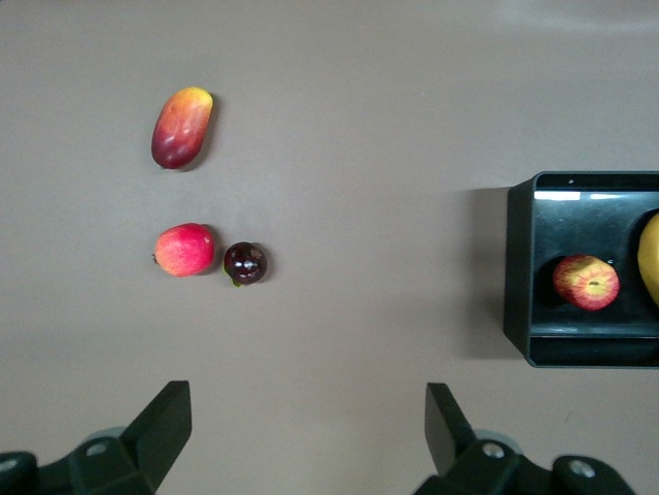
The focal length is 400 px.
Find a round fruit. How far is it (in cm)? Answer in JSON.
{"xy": [184, 250], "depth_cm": 53.9}
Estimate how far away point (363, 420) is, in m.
0.614
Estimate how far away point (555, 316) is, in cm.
58.7
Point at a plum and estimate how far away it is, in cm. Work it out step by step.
Position in the image: (244, 264)
Edges: (232, 245), (257, 280)
Apparent span = sqrt((257 - 232)**2 + (280 - 245)**2) = 43 px
Actual span ~ 6.0 cm
Distance from the camera = focal length * actual span / apparent span = 400 * 6.0 / 43 = 55.8 cm
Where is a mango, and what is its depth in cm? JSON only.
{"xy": [182, 127], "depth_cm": 53.9}
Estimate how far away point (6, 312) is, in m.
0.625
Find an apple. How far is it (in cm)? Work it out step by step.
Position in the image: (585, 283)
Edges: (574, 305), (597, 258)
Apparent span = sqrt((597 - 574)**2 + (305 - 258)**2) = 52 px
Actual span ~ 6.9 cm
Distance from the camera = focal length * actual span / apparent span = 400 * 6.9 / 52 = 53.1 cm
